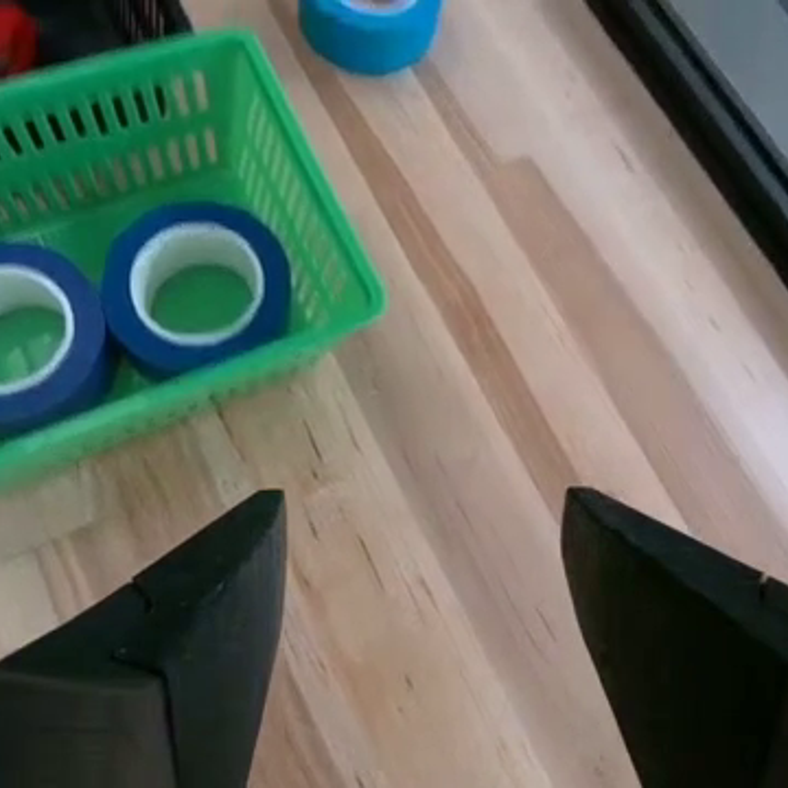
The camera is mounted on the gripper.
<question>The blue tape roll at column 1, row 276 sits on which side of the fingers, left or right? Tell me briefly.</question>
<answer>The blue tape roll at column 1, row 276? left.</answer>
<question>Suppose you drive the end effector forward by 23 centimeters. Would you still come up short of the blue tape roll at column 1, row 276? (Y/N)</question>
<answer>N</answer>
